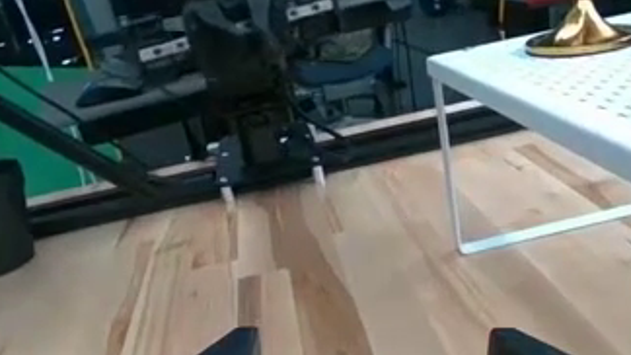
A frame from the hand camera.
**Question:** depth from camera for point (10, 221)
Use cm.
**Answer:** 65.9 cm

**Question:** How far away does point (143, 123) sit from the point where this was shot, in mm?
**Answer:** 1106 mm

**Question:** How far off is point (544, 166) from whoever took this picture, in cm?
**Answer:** 64.5 cm

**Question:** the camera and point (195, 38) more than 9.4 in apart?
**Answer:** Yes

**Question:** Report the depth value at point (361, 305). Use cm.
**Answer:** 46.0 cm

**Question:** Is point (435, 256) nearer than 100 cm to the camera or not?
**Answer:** Yes

